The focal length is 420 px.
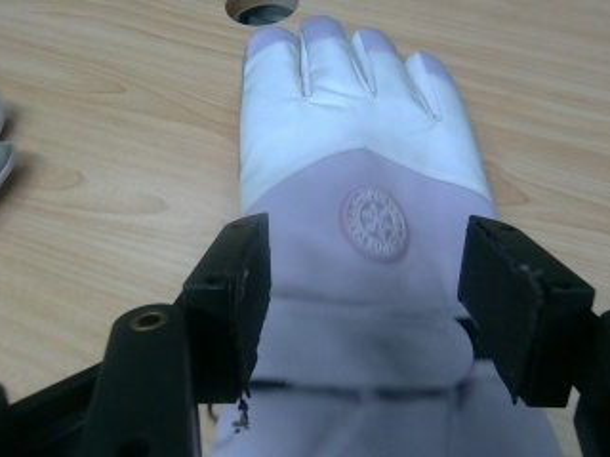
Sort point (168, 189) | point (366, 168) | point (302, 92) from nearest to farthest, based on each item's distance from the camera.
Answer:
point (366, 168), point (302, 92), point (168, 189)

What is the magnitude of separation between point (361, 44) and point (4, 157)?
18.4 cm

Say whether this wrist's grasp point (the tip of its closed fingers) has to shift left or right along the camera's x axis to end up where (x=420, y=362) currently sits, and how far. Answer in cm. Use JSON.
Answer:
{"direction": "right", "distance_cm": 2.2}

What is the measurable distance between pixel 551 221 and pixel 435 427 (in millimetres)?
118

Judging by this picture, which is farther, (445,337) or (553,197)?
(553,197)

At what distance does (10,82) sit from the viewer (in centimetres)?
26.0

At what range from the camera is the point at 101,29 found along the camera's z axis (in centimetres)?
28.1

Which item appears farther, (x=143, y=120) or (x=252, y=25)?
(x=252, y=25)

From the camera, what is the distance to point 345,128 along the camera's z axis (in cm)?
17.1

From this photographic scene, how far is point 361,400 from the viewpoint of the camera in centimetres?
12.6

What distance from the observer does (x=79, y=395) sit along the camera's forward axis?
66 millimetres

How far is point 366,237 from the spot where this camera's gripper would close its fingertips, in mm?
38

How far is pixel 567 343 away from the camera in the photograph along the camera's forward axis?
6.9 centimetres

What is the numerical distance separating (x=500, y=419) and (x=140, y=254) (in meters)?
0.160

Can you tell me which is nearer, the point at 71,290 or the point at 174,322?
the point at 174,322

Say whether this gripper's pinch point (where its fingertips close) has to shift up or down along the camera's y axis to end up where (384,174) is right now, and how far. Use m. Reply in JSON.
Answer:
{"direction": "up", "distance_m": 0.028}

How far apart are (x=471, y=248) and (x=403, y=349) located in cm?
5.1

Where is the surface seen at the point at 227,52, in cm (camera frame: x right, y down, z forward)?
(-4.8, -11.0, 26.1)

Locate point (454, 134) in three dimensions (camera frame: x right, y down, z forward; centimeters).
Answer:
(6.6, -4.1, 17.8)

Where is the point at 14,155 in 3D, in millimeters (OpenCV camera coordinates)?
(-145, -37, 212)

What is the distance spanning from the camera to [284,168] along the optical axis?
0.165 m

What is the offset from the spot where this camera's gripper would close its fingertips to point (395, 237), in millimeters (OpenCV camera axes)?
(19, -3, 41)

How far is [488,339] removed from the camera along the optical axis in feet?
0.280

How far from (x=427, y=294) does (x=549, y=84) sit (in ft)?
0.553

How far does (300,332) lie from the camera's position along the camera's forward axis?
13.5cm

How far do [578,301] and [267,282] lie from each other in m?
0.067

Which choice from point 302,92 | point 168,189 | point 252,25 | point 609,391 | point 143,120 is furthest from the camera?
point 252,25
